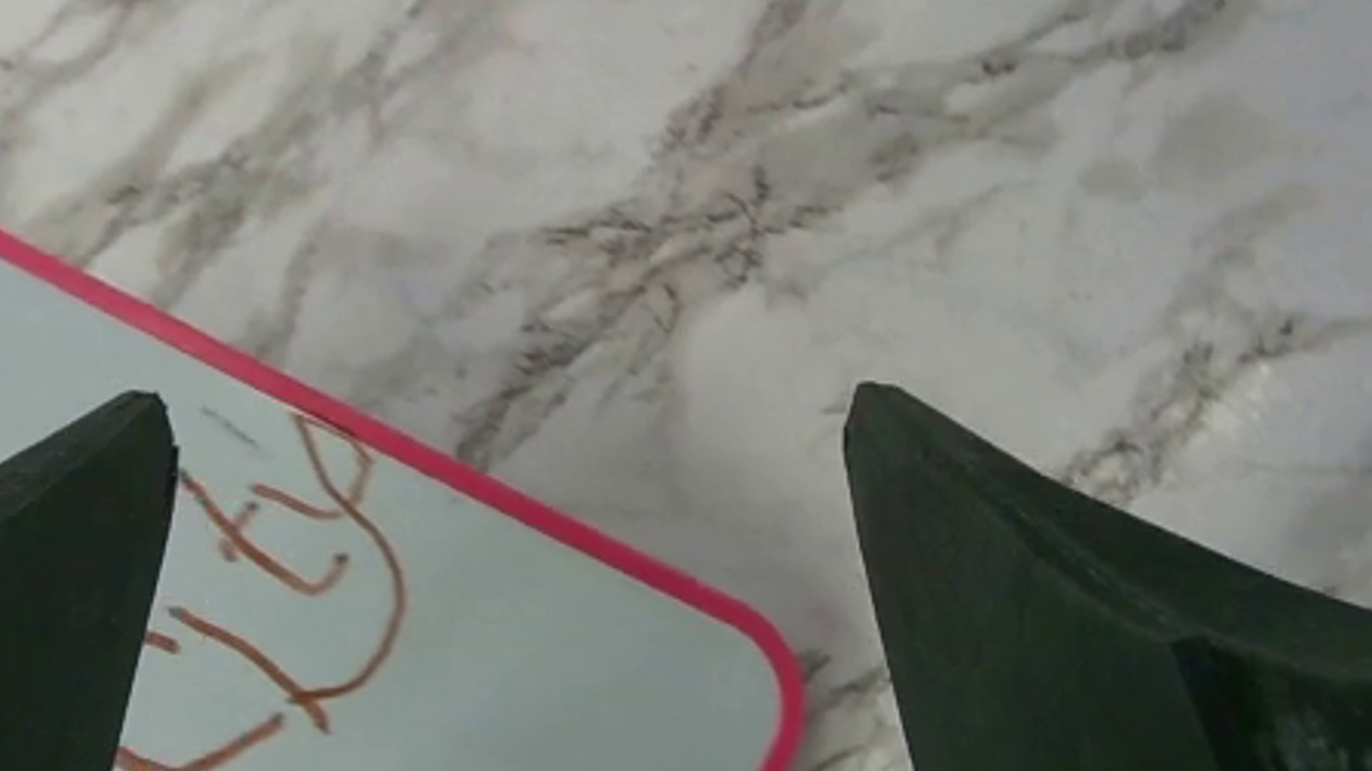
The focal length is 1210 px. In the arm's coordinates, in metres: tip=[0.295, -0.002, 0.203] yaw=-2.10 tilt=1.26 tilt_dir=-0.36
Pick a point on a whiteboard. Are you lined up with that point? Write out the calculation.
Whiteboard: pixel (443, 744)
Spot straight below the gripper: (887, 560)
Error right in the picture: about -0.093 m
Error up in the picture: about -0.043 m
Picture right, in the arm's axes = (cos(yaw), sin(yaw)) = (cos(-2.10), sin(-2.10)) = (-0.505, -0.863)
Picture up, in the arm's axes = (-sin(yaw), cos(yaw)) = (0.863, -0.505)
Move = error right * picture right + error up * picture up = -0.093 * (-0.505, -0.863) + (-0.043) * (0.863, -0.505) = (0.010, 0.102) m
Target = tip + move = (0.295, -0.002) + (0.010, 0.102) = (0.305, 0.100) m
Distance to move = sqrt(0.010^2 + 0.102^2) = 0.102 m
Lined up (within 0.02 m)? 0.102 >= 0.02, so no
